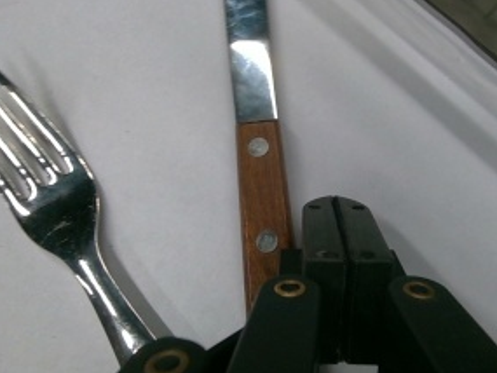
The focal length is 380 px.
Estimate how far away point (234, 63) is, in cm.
12.2
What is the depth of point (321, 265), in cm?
7.2
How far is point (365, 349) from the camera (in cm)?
7.6
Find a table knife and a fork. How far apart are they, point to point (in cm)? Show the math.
Table knife: at (262, 178), depth ~ 10.9 cm
Fork: at (37, 168), depth ~ 11.1 cm
Gap in the image plane ~ 6.7 cm
Depth gap = 11.1 - 10.9 = 0.2 cm
Straight-line distance = sqrt(gap in the image plane**2 + depth gap**2) = sqrt(6.7**2 + 0.2**2) = 6.7 cm
